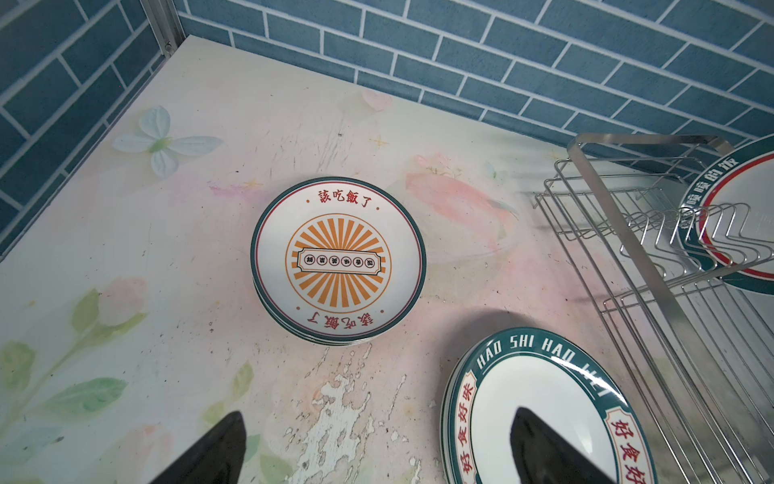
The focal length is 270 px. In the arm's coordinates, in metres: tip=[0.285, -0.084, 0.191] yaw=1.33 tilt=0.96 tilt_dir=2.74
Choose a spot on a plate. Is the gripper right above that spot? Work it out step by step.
Plate: pixel (337, 253)
Going straight down, the gripper lands at: (329, 419)
Gap right in the image ≈ -0.005 m (measured in the arm's xy plane; from this camera angle, the point appears right of the landing spot)
Gap up in the image ≈ 0.148 m
Image right, in the arm's axes = (cos(yaw), sin(yaw)) = (cos(1.33), sin(1.33)) = (0.238, 0.971)
Image up, in the arm's axes = (-sin(yaw), cos(yaw)) = (-0.971, 0.238)
Move = gap right × image right + gap up × image up = -0.005 × (0.238, 0.971) + 0.148 × (-0.971, 0.238) = (-0.145, 0.030) m
New position = tip + move = (0.285, -0.084) + (-0.145, 0.030) = (0.140, -0.054) m
Length of the move = √((-0.145)² + 0.030²) = 0.148 m
Lined up (within 0.02 m)? 0.148 ≥ 0.02, so no
